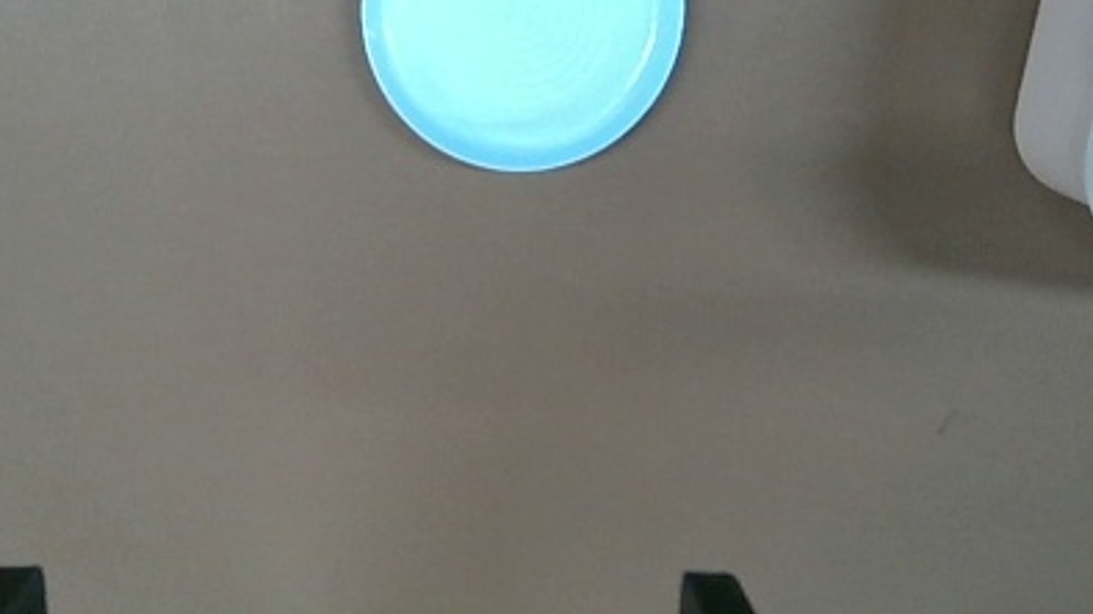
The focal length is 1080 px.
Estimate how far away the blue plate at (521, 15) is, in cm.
62.3
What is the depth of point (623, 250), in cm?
66.2
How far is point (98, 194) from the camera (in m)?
0.67
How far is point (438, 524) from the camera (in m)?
0.71
